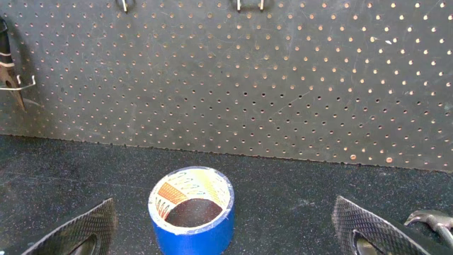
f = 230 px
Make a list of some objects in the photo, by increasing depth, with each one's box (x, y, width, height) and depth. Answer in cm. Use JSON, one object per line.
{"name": "blue tape roll", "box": [149, 166, 85, 89], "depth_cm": 21.6}
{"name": "metal hammer", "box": [404, 210, 49, 39], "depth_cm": 25.5}
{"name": "black pegboard", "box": [0, 0, 453, 171], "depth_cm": 30.2}

